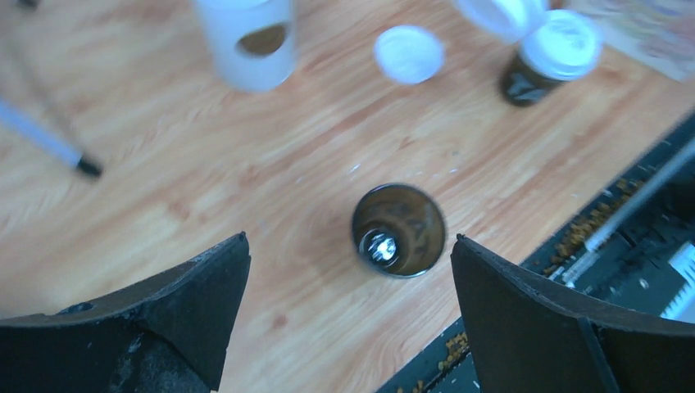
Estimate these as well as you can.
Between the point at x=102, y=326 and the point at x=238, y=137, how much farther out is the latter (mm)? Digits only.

372

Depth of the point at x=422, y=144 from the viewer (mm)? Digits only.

460

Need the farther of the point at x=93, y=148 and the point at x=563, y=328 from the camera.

point at x=93, y=148

